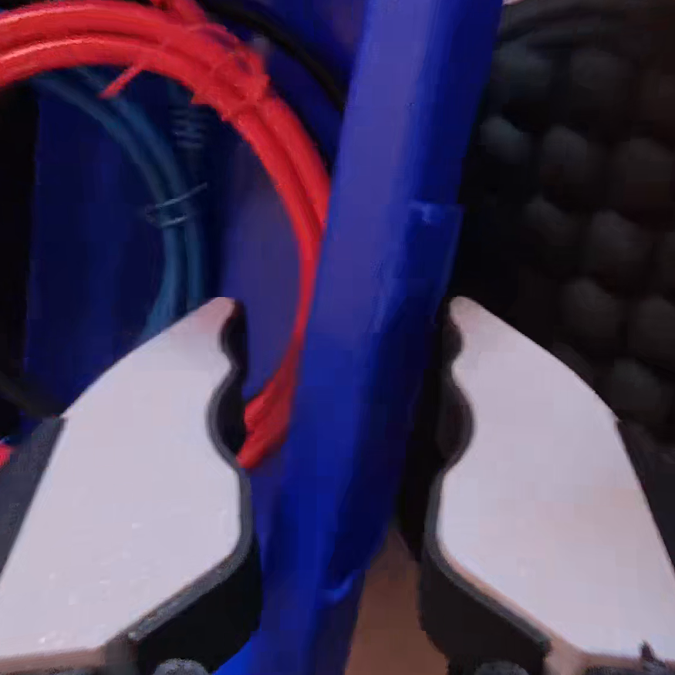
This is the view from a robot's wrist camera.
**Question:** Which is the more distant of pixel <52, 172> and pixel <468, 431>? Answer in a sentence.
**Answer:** As for pixel <52, 172> and pixel <468, 431>, the farther away is pixel <52, 172>.

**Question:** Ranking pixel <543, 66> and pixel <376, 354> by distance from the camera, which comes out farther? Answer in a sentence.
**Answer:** Measured from the camera, the farther of pixel <543, 66> and pixel <376, 354> is pixel <543, 66>.

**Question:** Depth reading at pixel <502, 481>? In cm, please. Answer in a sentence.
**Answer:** The depth of pixel <502, 481> is 8.2 centimeters.

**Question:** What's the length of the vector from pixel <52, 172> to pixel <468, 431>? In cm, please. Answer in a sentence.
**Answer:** The estimated distance from pixel <468, 431> to pixel <52, 172> is 16.2 centimeters.

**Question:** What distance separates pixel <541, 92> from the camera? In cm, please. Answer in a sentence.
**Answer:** From the viewpoint of this photo, pixel <541, 92> is 14.0 centimeters away.

